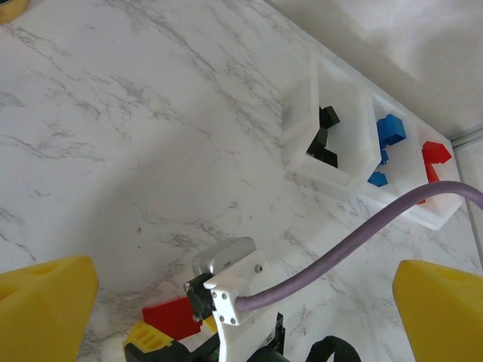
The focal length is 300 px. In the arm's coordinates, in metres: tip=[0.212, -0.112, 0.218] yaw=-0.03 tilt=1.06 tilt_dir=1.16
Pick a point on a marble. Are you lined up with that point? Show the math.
Marble: pixel (141, 105)
Spot straight below the gripper: (111, 295)
Gap right in the image ≈ -0.003 m
Gap up in the image ≈ 0.204 m
Image right, in the arm's axes = (cos(yaw), sin(yaw)) = (cos(-0.03), sin(-0.03)) = (1.000, -0.030)
Image up, in the arm's axes = (-sin(yaw), cos(yaw)) = (0.030, 1.000)
Move = gap right × image right + gap up × image up = -0.003 × (1.000, -0.030) + 0.204 × (0.030, 1.000) = (0.003, 0.204) m
Goal = tip + move = (0.212, -0.112) + (0.003, 0.204) = (0.215, 0.092) m
Length of the move = √(0.003² + 0.204²) = 0.204 m
Lined up (within 0.02 m)? 0.204 ≥ 0.02, so no
